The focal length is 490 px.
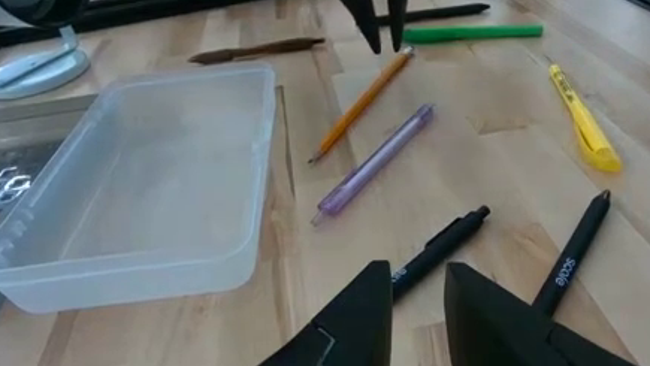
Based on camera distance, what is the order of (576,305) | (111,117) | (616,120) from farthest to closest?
(111,117) → (616,120) → (576,305)

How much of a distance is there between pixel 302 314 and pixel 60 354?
12.4cm

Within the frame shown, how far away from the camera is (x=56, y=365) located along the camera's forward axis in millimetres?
250

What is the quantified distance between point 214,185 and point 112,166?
0.097 metres

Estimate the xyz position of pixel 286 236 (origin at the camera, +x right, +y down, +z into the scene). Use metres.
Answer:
(-0.023, 0.032, 0.294)

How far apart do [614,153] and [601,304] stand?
0.385ft

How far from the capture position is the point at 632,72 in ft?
1.235

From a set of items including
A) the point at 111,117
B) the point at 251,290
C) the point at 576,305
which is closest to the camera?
the point at 576,305

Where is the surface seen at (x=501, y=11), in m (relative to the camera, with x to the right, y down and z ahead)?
(0.195, -0.189, 0.520)

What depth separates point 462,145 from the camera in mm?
333

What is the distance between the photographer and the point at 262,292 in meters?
0.263

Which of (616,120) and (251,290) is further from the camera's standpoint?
(616,120)

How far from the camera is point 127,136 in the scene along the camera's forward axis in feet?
1.386

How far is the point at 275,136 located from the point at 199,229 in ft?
0.353

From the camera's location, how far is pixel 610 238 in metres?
0.243

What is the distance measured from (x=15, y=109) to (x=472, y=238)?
0.414 meters

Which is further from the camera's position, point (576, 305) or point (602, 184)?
point (602, 184)

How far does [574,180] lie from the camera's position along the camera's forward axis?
284mm

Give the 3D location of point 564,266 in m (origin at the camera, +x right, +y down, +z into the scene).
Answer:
(0.119, 0.042, 0.228)

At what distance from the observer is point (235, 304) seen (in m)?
0.260

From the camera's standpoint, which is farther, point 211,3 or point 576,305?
point 211,3

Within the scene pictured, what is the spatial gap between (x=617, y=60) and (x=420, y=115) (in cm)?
19.2

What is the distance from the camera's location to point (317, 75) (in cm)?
46.4
